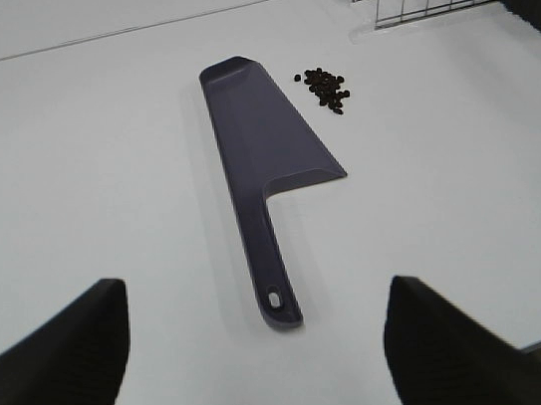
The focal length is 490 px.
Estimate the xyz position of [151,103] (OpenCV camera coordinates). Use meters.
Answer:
(-0.141, -0.117, 0.576)

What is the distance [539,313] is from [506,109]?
0.239 meters

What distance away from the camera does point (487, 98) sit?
1.798 ft

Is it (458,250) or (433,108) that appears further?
(433,108)

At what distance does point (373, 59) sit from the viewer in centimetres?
60.6

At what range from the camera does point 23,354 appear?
0.270 feet

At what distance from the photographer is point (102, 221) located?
469mm

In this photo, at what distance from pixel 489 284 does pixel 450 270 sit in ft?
0.099

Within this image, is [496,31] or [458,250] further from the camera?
[496,31]

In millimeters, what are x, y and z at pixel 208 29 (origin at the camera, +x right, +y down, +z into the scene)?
(-85, -239, 669)

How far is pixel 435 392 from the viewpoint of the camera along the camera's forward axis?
9.7 cm

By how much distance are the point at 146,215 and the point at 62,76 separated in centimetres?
27.4

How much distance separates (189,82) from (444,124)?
0.985 feet

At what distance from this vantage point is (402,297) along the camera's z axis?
11.1 centimetres

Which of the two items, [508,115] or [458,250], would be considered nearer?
[458,250]

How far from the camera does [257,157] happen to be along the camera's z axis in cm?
50.5

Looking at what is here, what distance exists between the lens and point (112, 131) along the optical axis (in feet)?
1.800
